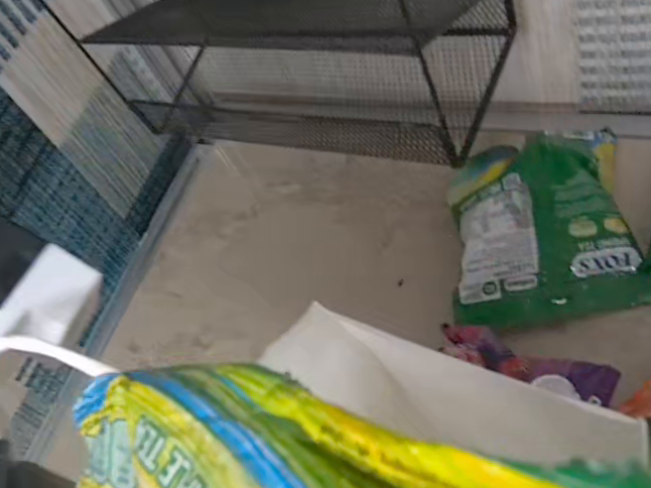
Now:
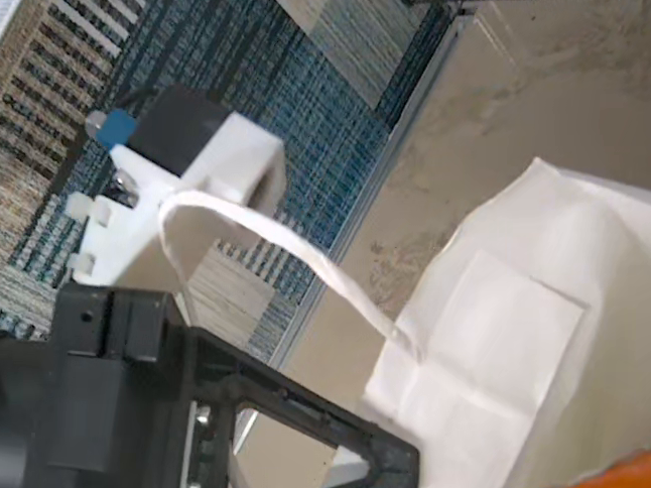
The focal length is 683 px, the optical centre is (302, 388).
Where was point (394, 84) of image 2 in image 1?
[142, 197]
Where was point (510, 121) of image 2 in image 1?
[249, 239]
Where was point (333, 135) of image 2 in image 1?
[85, 240]
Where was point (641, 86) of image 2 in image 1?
[350, 219]
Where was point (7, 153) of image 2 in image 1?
out of view
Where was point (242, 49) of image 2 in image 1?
out of view
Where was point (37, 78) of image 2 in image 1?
out of view
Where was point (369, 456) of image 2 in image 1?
moved
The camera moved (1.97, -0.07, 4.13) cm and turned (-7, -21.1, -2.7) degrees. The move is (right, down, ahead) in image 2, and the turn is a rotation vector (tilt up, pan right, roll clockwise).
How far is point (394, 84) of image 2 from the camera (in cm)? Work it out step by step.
In image 1: (142, 197)
Lens distortion: small, but non-square pixels can throw off triangulation
Depth by eye ≈ 74.0 cm
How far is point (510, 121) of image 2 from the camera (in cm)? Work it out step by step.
In image 1: (249, 239)
Lens distortion: small, but non-square pixels can throw off triangulation
Depth by eye ≈ 58.2 cm
